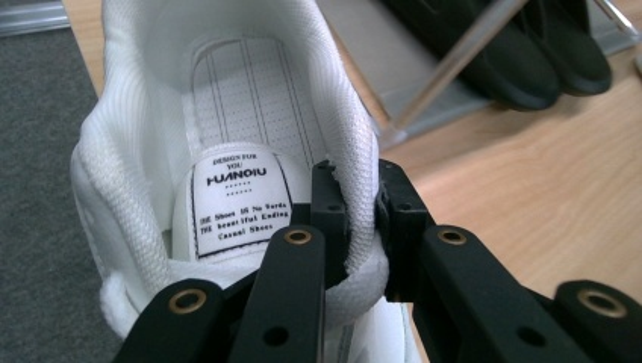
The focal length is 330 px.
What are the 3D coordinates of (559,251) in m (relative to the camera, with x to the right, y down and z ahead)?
(0.204, 0.060, 0.276)

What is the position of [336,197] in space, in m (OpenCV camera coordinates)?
(0.005, 0.005, 0.090)

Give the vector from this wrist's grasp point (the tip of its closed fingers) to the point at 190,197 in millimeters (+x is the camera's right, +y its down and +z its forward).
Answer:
(-64, 0, 22)

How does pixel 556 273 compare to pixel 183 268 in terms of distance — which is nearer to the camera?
pixel 183 268

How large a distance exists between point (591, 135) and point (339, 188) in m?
0.391

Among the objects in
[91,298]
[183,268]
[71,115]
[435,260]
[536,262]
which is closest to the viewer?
[435,260]

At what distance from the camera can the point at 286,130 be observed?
6.84 inches

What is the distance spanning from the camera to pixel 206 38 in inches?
7.07

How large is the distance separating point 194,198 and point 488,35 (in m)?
0.154

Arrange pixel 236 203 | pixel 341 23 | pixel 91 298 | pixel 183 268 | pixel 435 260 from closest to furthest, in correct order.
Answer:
pixel 435 260
pixel 183 268
pixel 236 203
pixel 341 23
pixel 91 298

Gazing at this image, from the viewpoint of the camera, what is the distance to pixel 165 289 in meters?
0.061

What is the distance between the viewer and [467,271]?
0.064 metres

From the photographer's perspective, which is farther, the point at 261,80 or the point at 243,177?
the point at 261,80

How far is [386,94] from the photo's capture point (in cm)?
27.8

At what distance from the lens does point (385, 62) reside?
29.3 cm

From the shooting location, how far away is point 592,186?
0.321 m

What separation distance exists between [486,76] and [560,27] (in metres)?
0.144

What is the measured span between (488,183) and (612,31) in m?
0.373

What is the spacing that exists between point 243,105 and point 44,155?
907 mm

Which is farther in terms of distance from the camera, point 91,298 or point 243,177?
point 91,298

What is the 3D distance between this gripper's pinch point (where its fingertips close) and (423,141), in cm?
18.8

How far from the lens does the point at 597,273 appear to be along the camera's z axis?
279mm

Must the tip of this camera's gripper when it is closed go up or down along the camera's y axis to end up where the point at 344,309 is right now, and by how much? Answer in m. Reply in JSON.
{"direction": "down", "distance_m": 0.024}

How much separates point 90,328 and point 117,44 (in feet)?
2.604

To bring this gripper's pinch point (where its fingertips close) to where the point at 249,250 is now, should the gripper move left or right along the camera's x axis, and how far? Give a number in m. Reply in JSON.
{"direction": "left", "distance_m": 0.035}

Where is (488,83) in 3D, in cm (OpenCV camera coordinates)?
(14.9, -8.6, 28.8)

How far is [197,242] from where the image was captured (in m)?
0.118
